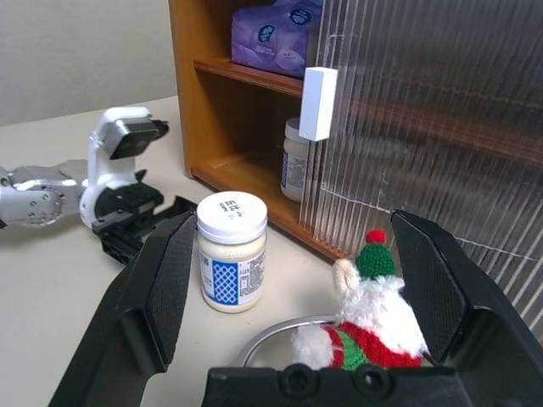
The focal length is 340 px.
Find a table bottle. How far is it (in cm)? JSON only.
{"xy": [231, 250], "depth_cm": 24.5}
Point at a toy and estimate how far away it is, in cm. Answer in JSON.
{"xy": [373, 314], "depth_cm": 18.6}
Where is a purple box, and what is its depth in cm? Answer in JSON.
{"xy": [272, 33], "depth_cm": 33.4}
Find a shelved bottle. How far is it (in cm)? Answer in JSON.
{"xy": [293, 161], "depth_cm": 36.0}
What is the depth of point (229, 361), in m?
0.243
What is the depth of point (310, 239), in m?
0.334
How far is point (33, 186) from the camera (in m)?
0.300
